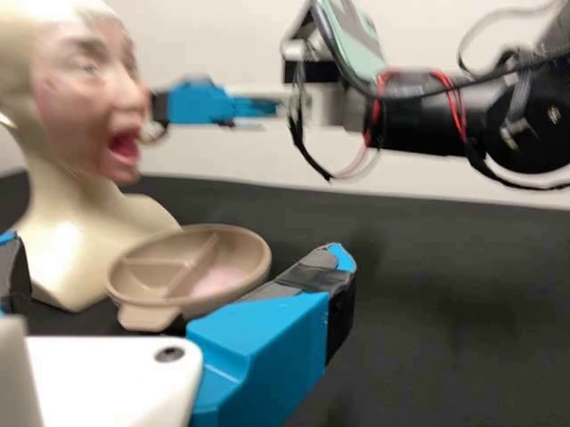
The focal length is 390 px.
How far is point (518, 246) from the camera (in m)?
0.573
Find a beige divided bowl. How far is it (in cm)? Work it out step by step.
Position in the image: (191, 270)
Edges: (113, 299), (266, 243)
Apparent size = sqrt((266 - 113)**2 + (299 - 243)**2) = 163 px
Actual size ~ 19.3 cm
Depth = focal length * actual size / apparent size = 390 * 19.3 / 163 = 46.2 cm
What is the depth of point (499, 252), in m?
0.563
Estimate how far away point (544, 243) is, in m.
0.577
